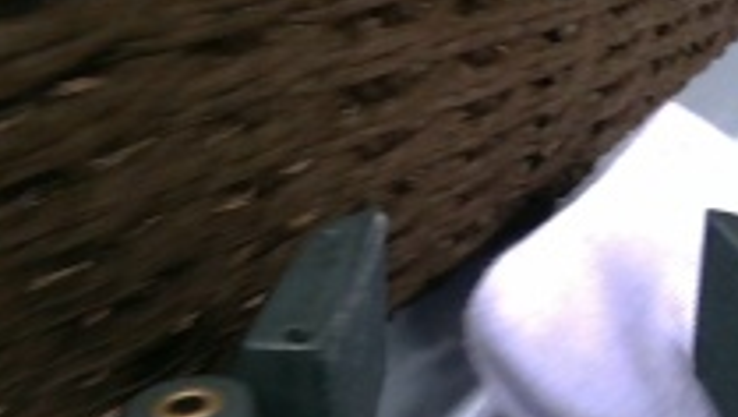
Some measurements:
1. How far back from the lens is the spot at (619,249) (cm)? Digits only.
14.2
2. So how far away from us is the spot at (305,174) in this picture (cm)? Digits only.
13.0
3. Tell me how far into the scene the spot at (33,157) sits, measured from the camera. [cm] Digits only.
9.4
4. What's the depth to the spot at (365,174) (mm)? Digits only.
141
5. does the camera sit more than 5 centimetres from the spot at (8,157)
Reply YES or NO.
YES.
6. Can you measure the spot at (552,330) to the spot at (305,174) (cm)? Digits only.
4.9
